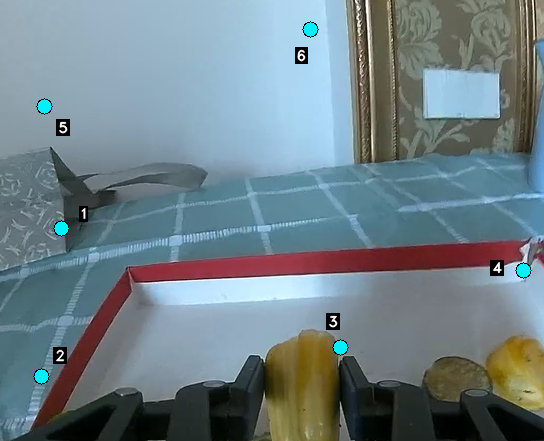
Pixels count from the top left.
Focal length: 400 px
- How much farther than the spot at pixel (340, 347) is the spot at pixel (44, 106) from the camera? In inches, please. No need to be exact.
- ~15 inches
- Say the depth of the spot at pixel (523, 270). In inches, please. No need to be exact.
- ~10 inches
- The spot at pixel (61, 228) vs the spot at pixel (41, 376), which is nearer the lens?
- the spot at pixel (41, 376)
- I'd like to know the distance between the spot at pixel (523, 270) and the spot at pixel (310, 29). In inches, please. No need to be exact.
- ~22 inches
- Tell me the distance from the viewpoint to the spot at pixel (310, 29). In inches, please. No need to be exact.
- ~26 inches
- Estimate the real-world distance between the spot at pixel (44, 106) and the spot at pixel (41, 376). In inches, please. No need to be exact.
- ~22 inches
